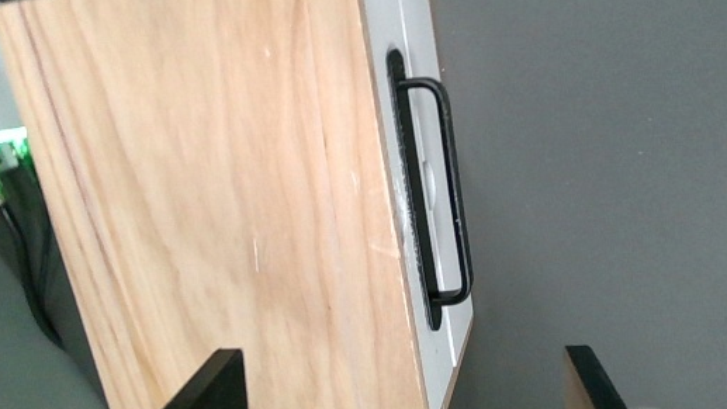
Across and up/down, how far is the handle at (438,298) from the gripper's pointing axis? It's 0.8cm to the right and 4.7cm down in the gripper's frame.
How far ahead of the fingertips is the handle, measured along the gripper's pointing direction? Roughly 23.2cm ahead of the tips.
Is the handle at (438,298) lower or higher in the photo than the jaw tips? In the photo, the handle at (438,298) appears higher than the jaw tips.
